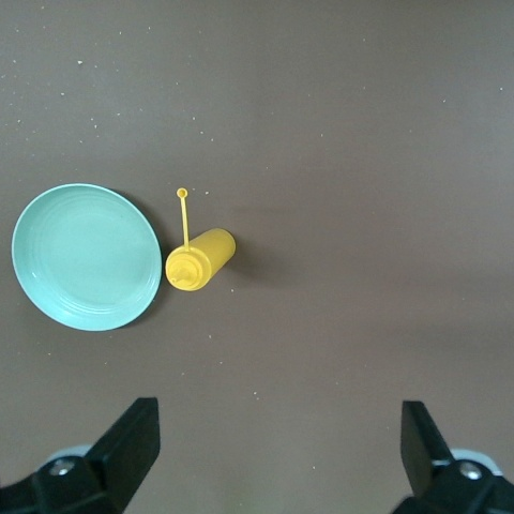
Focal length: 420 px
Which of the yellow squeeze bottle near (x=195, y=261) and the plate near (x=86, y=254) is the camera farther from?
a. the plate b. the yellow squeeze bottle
a. the plate

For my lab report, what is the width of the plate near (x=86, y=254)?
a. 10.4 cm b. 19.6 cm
b. 19.6 cm

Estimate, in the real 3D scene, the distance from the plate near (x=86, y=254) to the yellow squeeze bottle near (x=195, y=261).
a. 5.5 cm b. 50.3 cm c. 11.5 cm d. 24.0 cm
d. 24.0 cm

